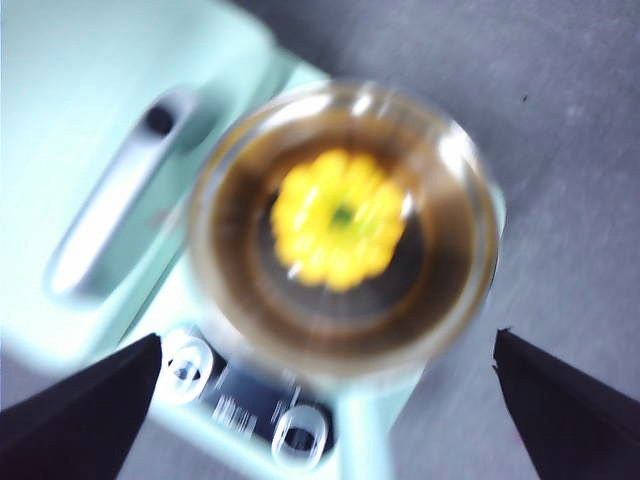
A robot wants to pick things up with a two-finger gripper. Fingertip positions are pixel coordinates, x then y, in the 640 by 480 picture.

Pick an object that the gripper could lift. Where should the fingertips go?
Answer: [[85, 178], [166, 244]]

